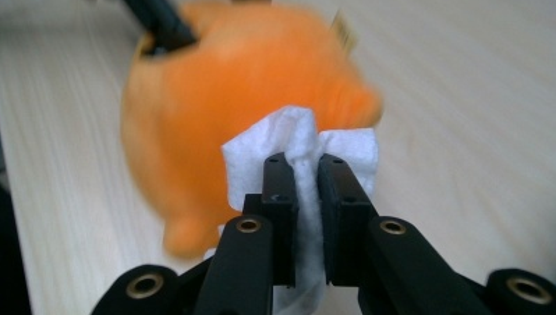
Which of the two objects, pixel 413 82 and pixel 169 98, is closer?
pixel 169 98

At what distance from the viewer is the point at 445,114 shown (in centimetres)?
24.1

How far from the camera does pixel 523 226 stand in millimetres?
191

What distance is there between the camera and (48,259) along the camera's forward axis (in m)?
0.161

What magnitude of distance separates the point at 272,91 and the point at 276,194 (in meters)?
0.068

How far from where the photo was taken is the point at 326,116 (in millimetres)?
117

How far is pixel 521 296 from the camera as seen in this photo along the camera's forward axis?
52 mm

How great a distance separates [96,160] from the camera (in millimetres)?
197

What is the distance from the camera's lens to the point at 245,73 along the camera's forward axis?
0.132m

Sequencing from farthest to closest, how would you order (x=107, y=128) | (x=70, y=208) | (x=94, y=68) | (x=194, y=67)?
1. (x=94, y=68)
2. (x=107, y=128)
3. (x=70, y=208)
4. (x=194, y=67)

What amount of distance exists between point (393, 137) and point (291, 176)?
162mm

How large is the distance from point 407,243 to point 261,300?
3.3 cm

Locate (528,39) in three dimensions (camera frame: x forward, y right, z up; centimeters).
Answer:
(30.7, 25.3, 11.9)

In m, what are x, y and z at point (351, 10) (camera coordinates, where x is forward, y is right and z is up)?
(0.316, 0.077, 0.154)

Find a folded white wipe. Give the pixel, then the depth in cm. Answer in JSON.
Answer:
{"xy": [305, 144], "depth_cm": 9.8}

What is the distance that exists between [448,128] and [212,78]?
18.8cm

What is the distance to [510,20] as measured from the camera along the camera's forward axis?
1.064 feet

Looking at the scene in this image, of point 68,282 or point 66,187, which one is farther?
point 66,187
